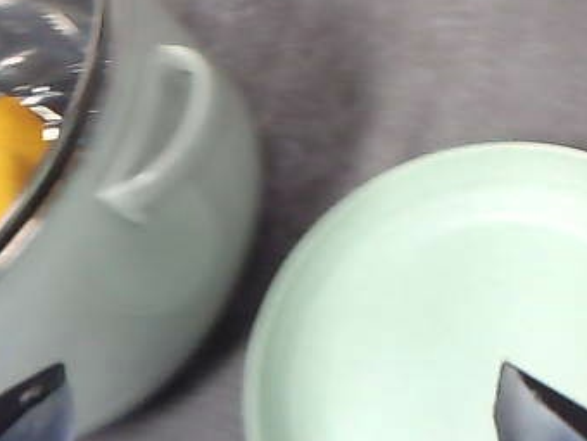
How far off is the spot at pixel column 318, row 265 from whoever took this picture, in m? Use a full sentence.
The spot at pixel column 318, row 265 lies at roughly 0.362 m from the camera.
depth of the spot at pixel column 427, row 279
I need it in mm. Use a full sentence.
The depth of the spot at pixel column 427, row 279 is 349 mm.
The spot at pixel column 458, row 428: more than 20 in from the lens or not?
Nope
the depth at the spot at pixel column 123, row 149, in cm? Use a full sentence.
The spot at pixel column 123, row 149 sits 30.1 cm from the camera.
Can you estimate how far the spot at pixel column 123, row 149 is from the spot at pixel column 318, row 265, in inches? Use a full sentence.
A straight line from the spot at pixel column 318, row 265 to the spot at pixel column 123, row 149 would be 4.3 in long.
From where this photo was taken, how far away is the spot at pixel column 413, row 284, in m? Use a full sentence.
The camera is separated from the spot at pixel column 413, row 284 by 0.352 m.
